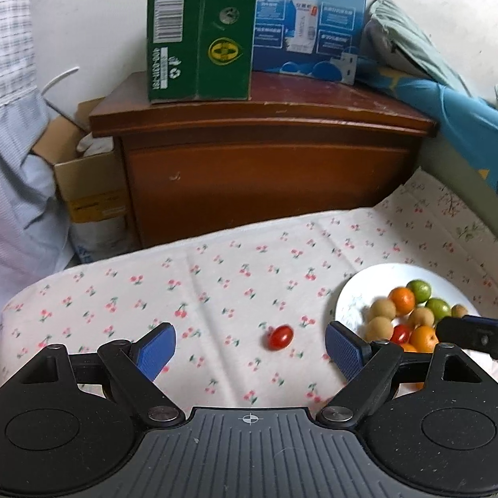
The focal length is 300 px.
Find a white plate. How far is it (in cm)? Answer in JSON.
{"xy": [373, 283], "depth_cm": 33.3}
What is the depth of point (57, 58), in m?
0.491
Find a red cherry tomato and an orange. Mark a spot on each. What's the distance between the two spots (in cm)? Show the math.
Red cherry tomato: pixel (280, 337), depth ≈ 26.8 cm
Orange: pixel (402, 297), depth ≈ 29.0 cm
Offset across the image ≈ 13.9 cm
Depth offset = 29.0 − 26.8 = 2.2 cm
Distance = √(offset across the image² + depth offset²) = √(13.9² + 2.2²) = 14.1 cm
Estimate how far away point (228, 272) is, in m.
0.340
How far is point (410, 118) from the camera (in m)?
0.356
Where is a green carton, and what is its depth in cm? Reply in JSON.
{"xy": [200, 26], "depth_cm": 23.7}
